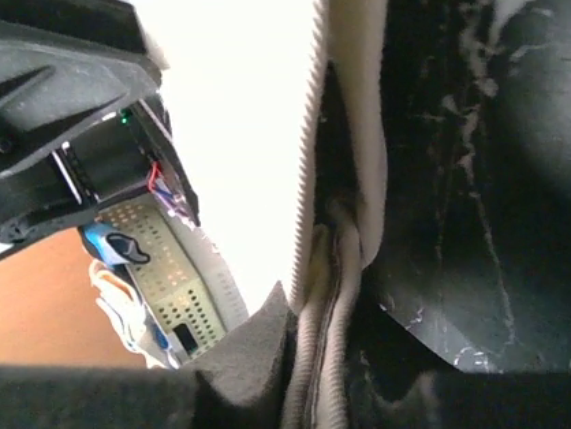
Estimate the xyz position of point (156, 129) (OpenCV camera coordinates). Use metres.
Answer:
(-0.104, -0.069, 0.444)

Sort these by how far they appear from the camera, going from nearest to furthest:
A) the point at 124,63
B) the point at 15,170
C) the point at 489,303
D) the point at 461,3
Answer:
1. the point at 461,3
2. the point at 489,303
3. the point at 124,63
4. the point at 15,170

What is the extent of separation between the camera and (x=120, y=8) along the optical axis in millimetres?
195

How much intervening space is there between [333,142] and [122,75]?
0.11m

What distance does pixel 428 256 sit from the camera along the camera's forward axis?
125 millimetres

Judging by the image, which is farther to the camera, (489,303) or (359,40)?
(489,303)

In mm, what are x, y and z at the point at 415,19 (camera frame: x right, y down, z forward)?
(22, -33, 87)

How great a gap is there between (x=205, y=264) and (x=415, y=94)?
0.71 m

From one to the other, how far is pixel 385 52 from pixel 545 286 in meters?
0.05

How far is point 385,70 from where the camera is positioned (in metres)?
0.10

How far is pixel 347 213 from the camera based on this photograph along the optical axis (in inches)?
4.43

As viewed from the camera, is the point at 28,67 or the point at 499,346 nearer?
the point at 499,346

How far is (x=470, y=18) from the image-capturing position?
0.08 m

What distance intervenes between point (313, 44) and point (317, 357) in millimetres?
49

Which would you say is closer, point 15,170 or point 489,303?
point 489,303

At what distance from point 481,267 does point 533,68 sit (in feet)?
0.16

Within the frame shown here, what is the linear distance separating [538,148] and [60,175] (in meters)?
0.44

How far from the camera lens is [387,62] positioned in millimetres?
101

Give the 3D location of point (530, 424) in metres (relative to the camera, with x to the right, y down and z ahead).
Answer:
(0.014, 0.012, 0.030)

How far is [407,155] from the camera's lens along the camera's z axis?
0.365 feet

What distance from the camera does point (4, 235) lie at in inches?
17.32

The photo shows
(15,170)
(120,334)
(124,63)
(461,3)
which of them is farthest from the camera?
(120,334)

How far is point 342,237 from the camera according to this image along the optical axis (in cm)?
11.2
